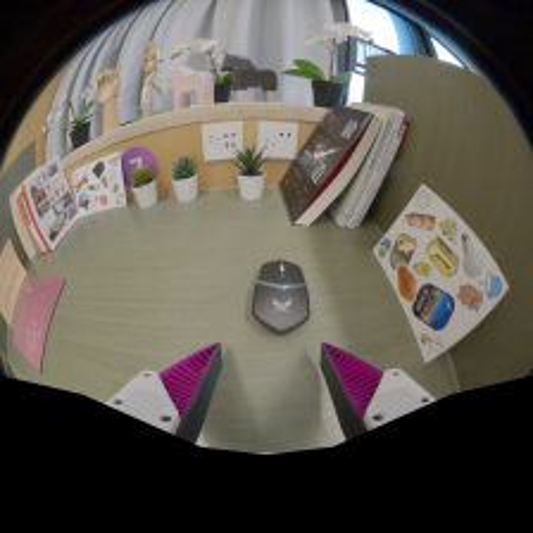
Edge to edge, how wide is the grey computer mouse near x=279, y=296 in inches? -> 2.3 inches
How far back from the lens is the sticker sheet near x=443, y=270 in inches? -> 7.6 inches
